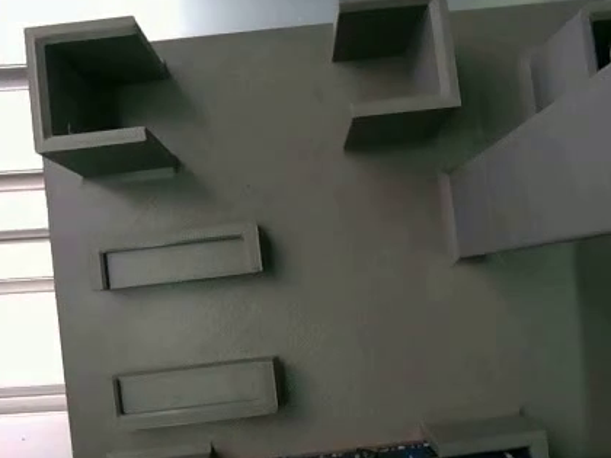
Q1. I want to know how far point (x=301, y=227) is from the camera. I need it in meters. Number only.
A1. 0.206

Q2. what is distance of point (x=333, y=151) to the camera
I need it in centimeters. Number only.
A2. 20.9

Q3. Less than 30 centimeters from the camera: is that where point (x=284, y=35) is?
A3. yes

